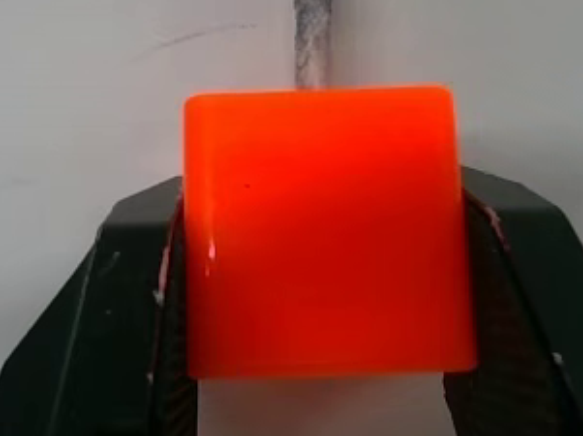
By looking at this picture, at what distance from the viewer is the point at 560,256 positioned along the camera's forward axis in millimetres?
72

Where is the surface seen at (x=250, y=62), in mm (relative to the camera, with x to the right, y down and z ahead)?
(-6, -22, 104)

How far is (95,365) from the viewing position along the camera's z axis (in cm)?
6.3

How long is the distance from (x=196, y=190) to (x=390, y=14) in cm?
4.4

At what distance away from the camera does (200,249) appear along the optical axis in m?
0.08

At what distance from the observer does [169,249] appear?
0.240 feet

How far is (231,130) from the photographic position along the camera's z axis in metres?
0.08

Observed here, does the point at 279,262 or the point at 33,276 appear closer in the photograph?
the point at 279,262

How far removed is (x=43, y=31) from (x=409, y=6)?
0.05 meters

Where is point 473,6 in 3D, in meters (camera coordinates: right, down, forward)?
(0.026, -0.030, 0.107)

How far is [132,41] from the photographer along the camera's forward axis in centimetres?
10.4

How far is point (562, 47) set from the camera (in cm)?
10.9

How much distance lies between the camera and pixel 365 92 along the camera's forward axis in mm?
82

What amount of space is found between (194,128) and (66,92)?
31 mm

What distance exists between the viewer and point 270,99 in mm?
81

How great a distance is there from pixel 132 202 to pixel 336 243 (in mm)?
24

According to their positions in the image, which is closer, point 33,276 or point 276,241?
point 276,241

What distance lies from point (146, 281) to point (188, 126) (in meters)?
0.02

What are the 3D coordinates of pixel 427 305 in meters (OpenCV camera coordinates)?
(0.014, 0.009, 0.079)
